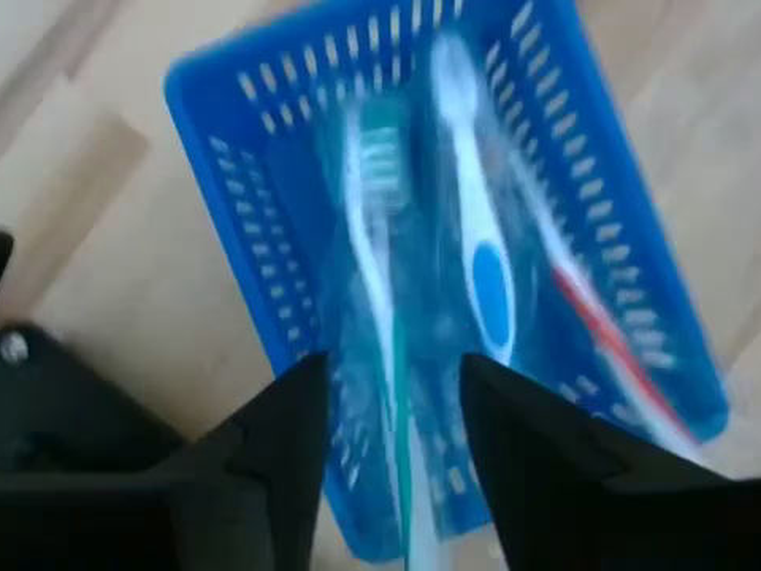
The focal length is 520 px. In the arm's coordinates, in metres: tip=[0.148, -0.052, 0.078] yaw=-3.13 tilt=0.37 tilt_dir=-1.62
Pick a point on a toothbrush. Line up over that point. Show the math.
Toothbrush: at (454, 76)
Where the gripper would land: (373, 343)
Gap right in the image ≈ 0.022 m
Gap up in the image ≈ 0.084 m
Image right, in the arm's axes = (cos(yaw), sin(yaw)) = (cos(-3.13), sin(-3.13)) = (-1.000, -0.012)
Image up, in the arm's axes = (-sin(yaw), cos(yaw)) = (0.012, -1.000)
Move = gap right × image right + gap up × image up = 0.022 × (-1.000, -0.012) + 0.084 × (0.012, -1.000) = (-0.021, -0.084) m
New position = tip + move = (0.148, -0.052) + (-0.021, -0.084) = (0.127, -0.136) m
Length of the move = √((-0.021)² + (-0.084)²) = 0.087 m
Lined up before the move (within 0.02 m)? 0.087 ≥ 0.02, so no
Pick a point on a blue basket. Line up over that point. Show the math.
Blue basket: at (249, 89)
Where the gripper would land: (373, 343)
Gap right in the image ≈ -0.039 m
Gap up in the image ≈ 0.080 m
Image right, in the arm's axes = (cos(yaw), sin(yaw)) = (cos(-3.13), sin(-3.13)) = (-1.000, -0.012)
Image up, in the arm's axes = (-sin(yaw), cos(yaw)) = (0.012, -1.000)
Move = gap right × image right + gap up × image up = -0.039 × (-1.000, -0.012) + 0.080 × (0.012, -1.000) = (0.040, -0.080) m
New position = tip + move = (0.148, -0.052) + (0.040, -0.080) = (0.188, -0.132) m
Length of the move = √(0.040² + (-0.080)²) = 0.089 m
Lined up before the move (within 0.02 m)? 0.089 ≥ 0.02, so no
